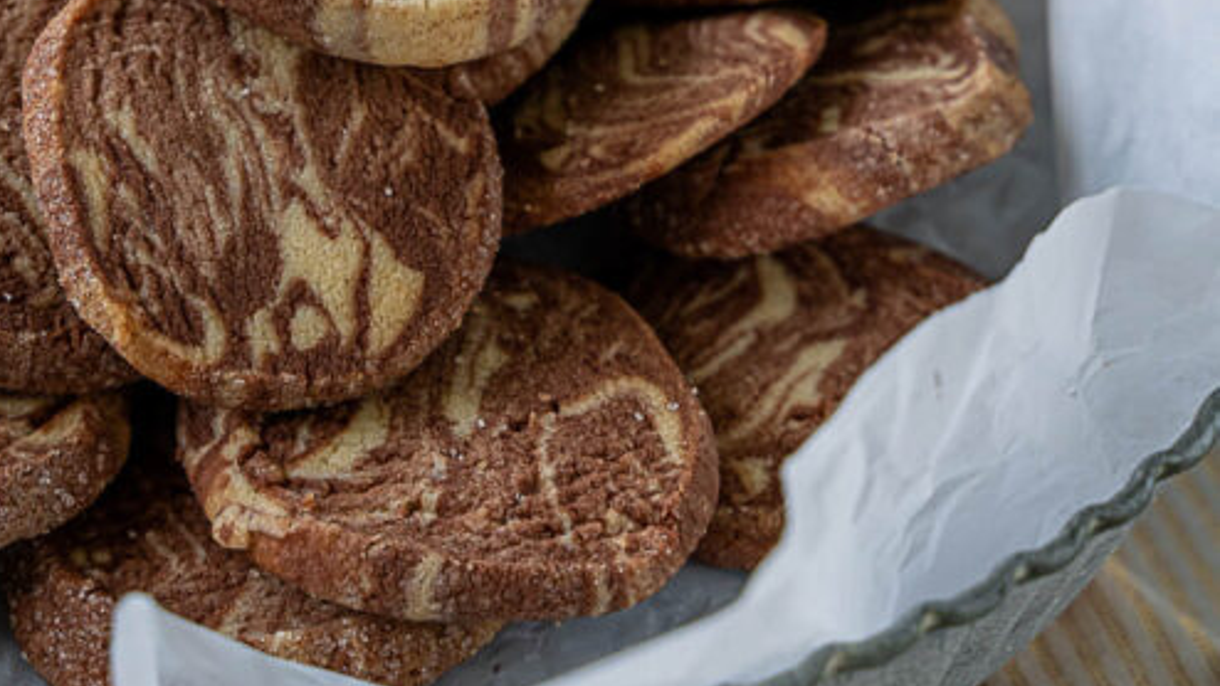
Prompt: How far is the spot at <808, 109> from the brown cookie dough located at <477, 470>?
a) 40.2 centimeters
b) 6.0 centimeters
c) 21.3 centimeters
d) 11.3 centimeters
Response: b

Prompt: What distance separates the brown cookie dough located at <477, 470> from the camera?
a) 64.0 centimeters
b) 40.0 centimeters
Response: b

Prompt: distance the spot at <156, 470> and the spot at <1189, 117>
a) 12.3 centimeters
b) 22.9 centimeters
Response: a

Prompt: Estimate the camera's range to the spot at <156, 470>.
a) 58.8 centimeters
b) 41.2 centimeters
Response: b

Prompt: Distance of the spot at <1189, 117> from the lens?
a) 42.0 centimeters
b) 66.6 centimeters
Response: a

